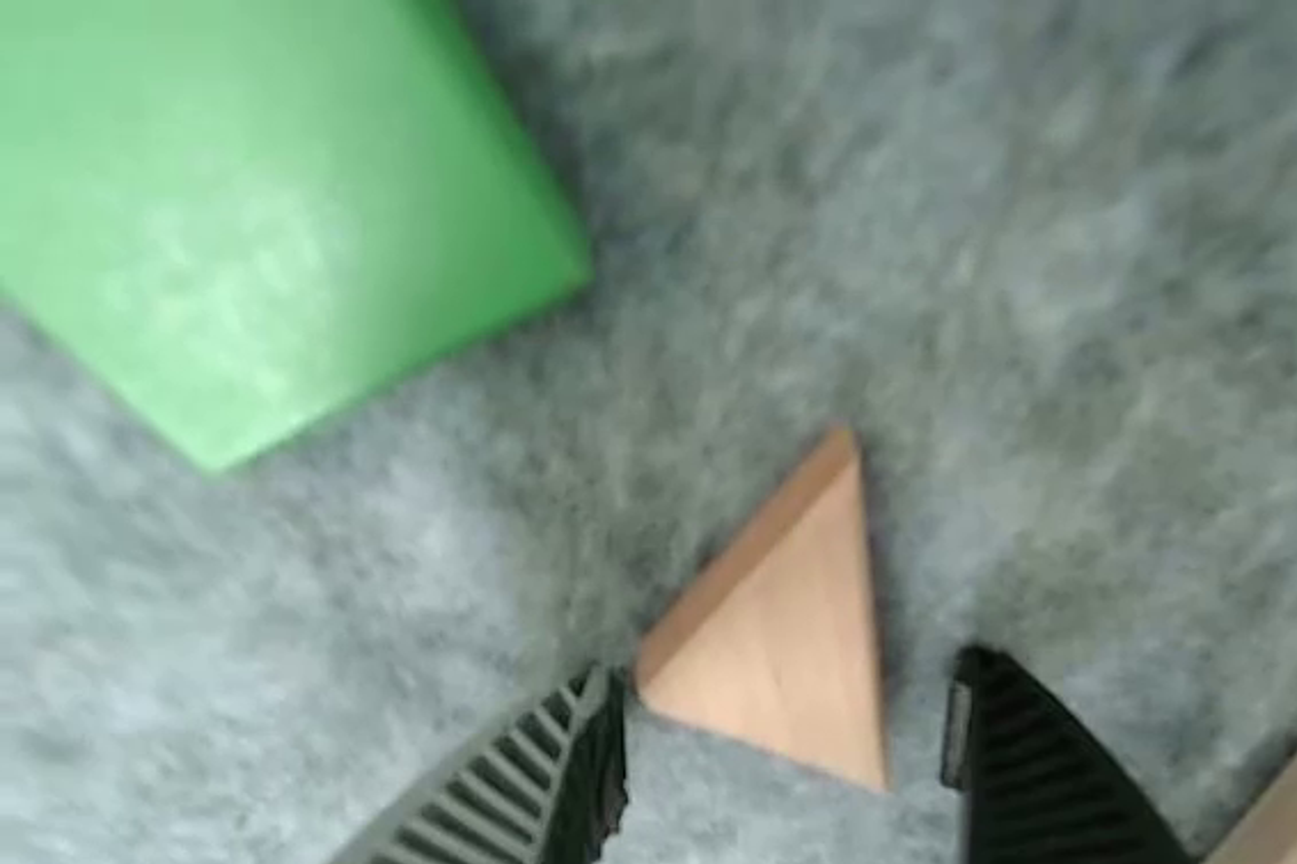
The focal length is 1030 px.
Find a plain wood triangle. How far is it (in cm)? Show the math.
Pixel: (780, 606)
Edges: (659, 622), (874, 608)
Apparent size = √((874 - 659)² + (622 - 608)²) = 215 px
Real size ≈ 2.3 cm
Distance = focal length · real size / apparent size = 1030 · 2.3 / 215 = 11.0 cm
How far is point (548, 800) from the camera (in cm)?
9.6
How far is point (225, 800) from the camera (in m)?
0.126
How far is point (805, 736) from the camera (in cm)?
11.3
